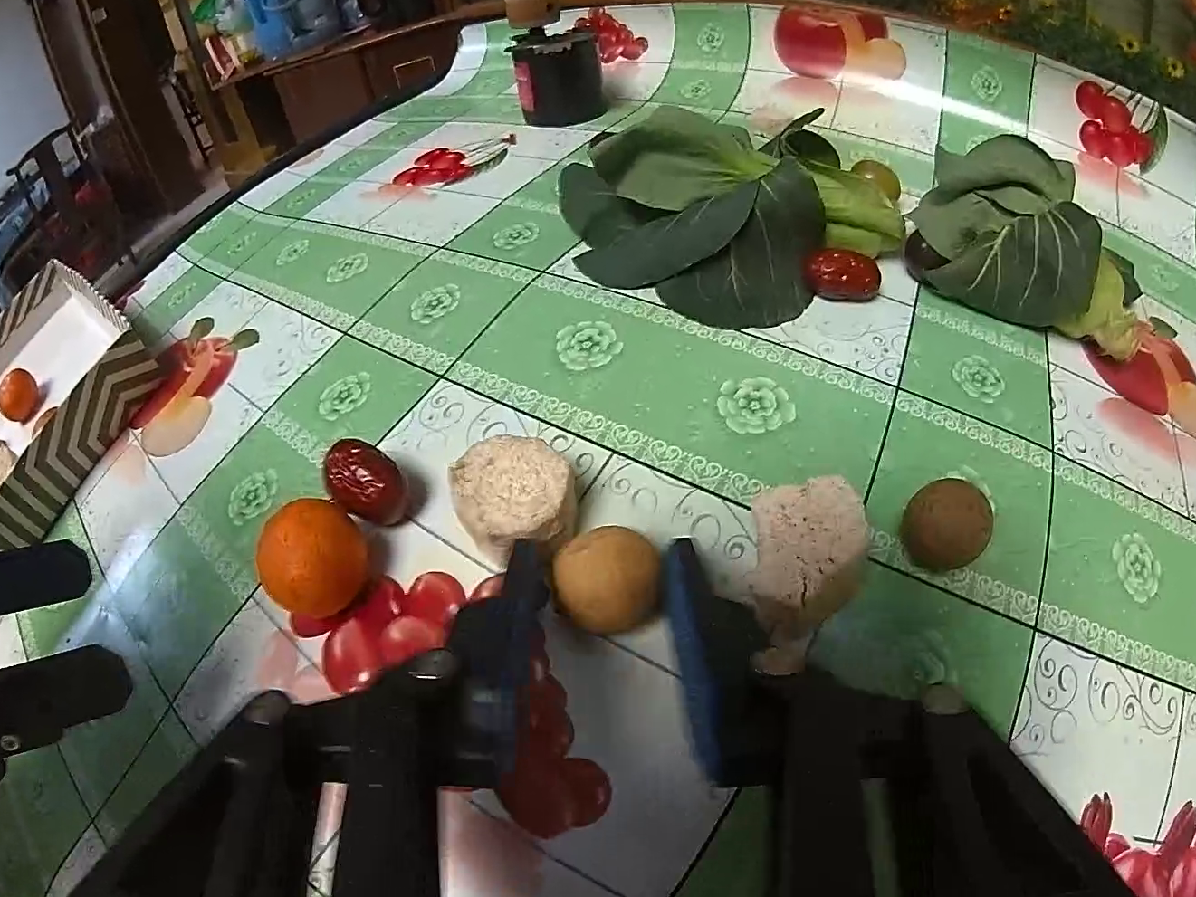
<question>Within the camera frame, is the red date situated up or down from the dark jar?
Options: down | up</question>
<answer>down</answer>
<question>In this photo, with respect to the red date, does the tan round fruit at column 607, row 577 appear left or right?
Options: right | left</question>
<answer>right</answer>
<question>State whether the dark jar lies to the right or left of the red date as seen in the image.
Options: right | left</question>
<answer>right</answer>
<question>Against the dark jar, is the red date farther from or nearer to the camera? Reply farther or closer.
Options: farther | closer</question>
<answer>closer</answer>
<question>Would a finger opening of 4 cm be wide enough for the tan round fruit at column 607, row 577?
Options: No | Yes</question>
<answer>Yes</answer>
